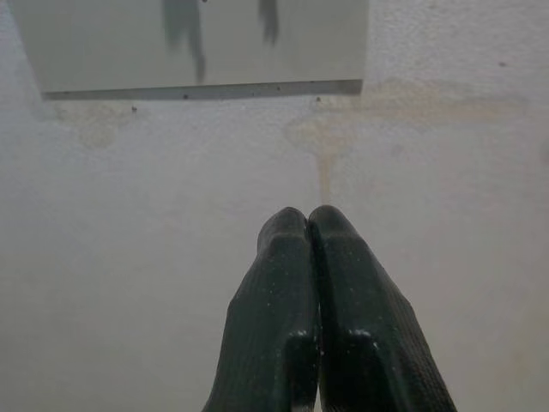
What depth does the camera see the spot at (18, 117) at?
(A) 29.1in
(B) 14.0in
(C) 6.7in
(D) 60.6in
(B) 14.0in
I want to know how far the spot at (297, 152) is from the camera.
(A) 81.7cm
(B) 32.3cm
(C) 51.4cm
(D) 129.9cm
(B) 32.3cm
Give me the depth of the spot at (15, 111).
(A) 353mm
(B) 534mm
(A) 353mm
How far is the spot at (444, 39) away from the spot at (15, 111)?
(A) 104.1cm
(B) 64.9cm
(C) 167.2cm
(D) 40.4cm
(D) 40.4cm
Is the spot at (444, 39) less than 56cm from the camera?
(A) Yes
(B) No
(A) Yes
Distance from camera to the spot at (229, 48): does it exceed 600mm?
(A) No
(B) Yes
(A) No
